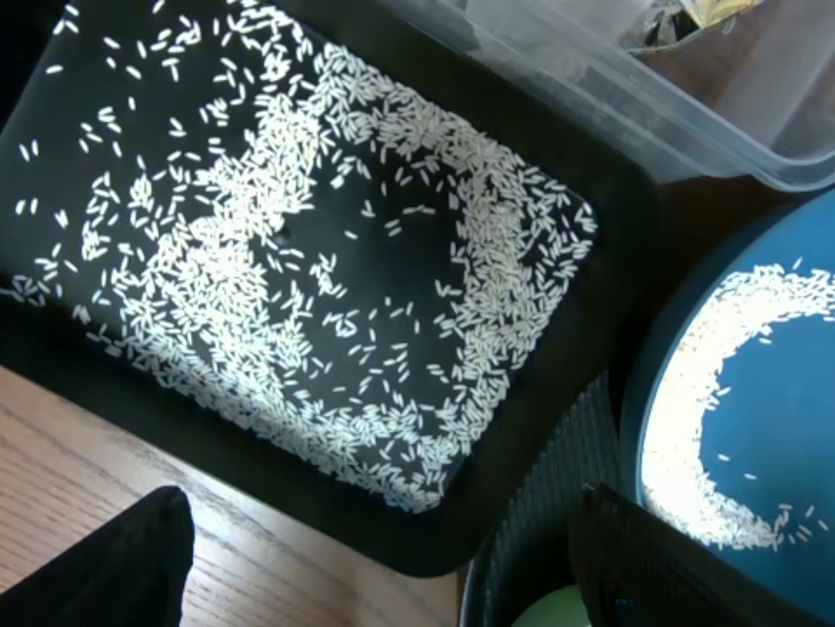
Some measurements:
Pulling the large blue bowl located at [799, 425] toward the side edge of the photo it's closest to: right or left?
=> Right.
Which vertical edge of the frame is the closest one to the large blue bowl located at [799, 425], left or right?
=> Right.
